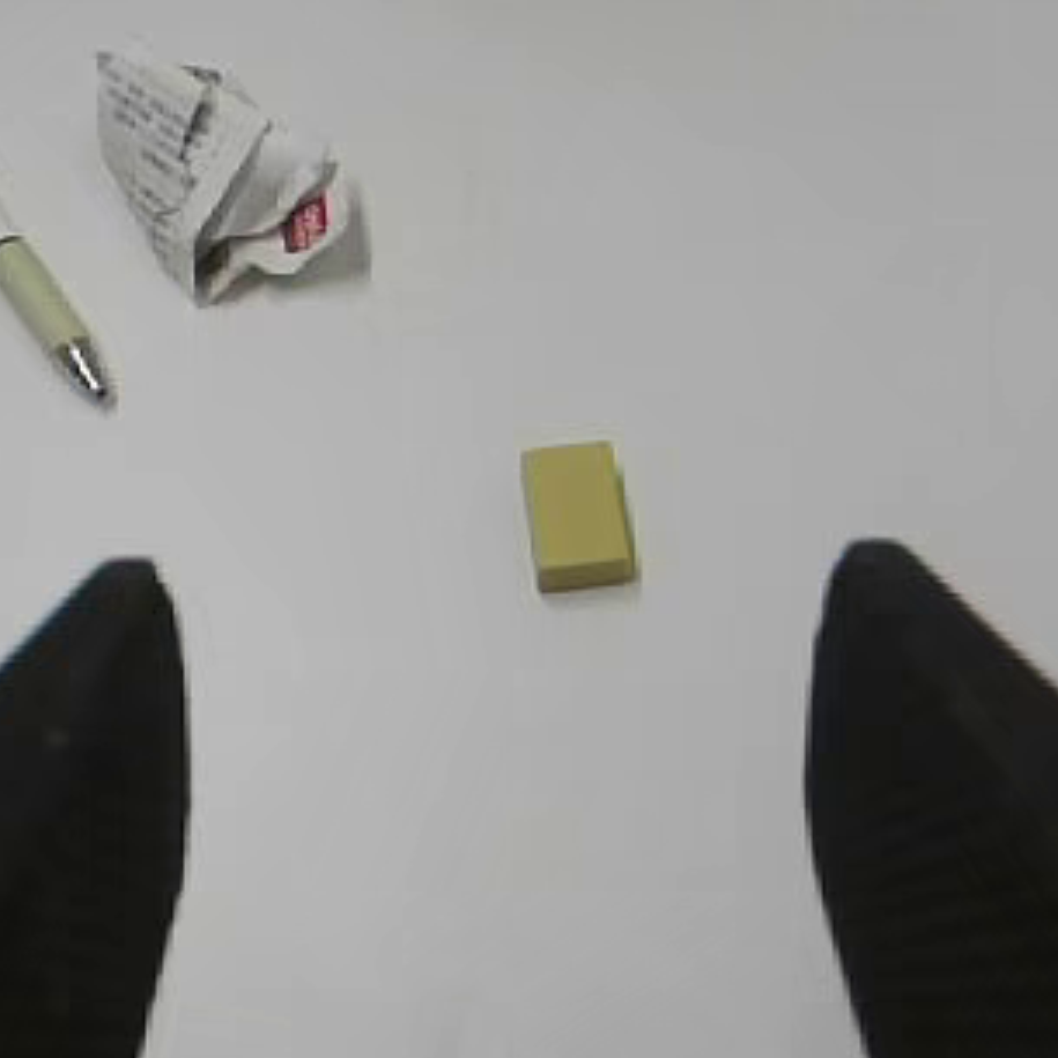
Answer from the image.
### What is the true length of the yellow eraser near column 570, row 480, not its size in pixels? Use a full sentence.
The estimated length of the yellow eraser near column 570, row 480 is 3.3 cm.

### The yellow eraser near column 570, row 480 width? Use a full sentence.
To fit around the yellow eraser near column 570, row 480, the fingers should spread 2.2 cm.

